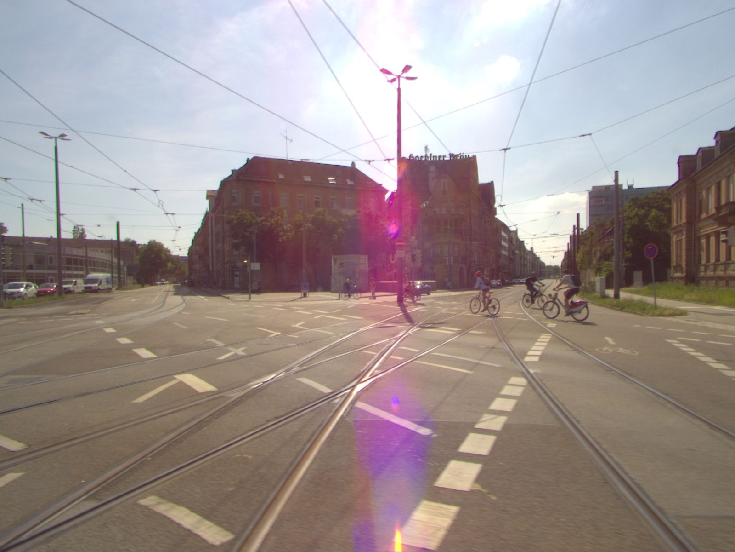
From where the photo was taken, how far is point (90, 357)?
937 centimetres

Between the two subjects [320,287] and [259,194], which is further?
[259,194]

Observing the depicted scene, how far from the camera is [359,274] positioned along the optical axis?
5145 cm

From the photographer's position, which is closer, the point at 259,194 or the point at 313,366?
the point at 313,366

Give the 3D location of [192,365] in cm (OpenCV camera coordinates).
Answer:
(-316, 157, 831)

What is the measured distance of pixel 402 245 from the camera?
2874cm

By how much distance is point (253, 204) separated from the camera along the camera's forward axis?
219 ft

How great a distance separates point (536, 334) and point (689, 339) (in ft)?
13.0

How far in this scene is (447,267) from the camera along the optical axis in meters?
77.7

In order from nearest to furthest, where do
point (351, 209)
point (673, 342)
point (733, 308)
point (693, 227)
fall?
point (673, 342) → point (733, 308) → point (693, 227) → point (351, 209)

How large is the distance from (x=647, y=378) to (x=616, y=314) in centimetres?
1501

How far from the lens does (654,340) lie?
11.3 m

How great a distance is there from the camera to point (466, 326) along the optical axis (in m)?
14.5

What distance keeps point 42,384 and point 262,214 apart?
204 feet

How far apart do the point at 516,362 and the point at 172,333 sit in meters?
9.70

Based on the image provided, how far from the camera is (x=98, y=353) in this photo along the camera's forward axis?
9.92 metres

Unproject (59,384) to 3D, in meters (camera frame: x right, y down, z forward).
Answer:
(-4.59, 1.56, 6.93)

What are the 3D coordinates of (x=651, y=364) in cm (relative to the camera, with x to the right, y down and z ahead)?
(510, 151, 782)

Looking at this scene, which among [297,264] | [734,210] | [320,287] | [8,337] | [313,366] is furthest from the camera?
[297,264]

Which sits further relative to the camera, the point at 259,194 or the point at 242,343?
the point at 259,194

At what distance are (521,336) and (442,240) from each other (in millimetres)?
66702

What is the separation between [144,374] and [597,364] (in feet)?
25.6

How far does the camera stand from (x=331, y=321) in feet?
55.1
